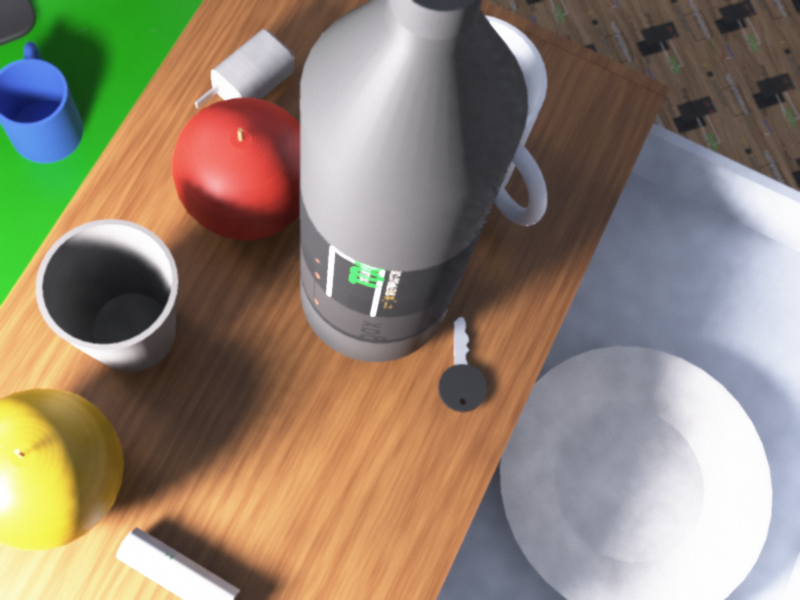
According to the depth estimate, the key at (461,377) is 60.7 cm from the camera.
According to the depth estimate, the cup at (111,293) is 59.7 cm from the camera.
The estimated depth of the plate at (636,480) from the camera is 67.7 cm.
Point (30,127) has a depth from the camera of 100.1 cm.
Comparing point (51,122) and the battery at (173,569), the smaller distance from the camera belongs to the battery at (173,569).
